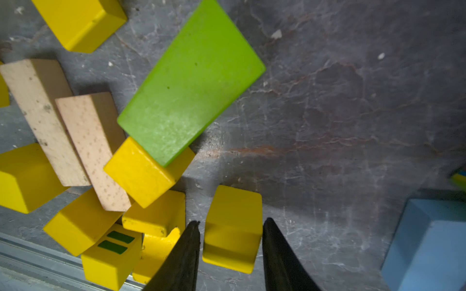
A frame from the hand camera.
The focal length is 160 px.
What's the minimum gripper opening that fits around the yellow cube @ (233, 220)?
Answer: About 30 mm across.
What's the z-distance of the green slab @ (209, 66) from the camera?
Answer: 59 mm from the camera.
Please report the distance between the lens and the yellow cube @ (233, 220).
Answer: About 88 mm.
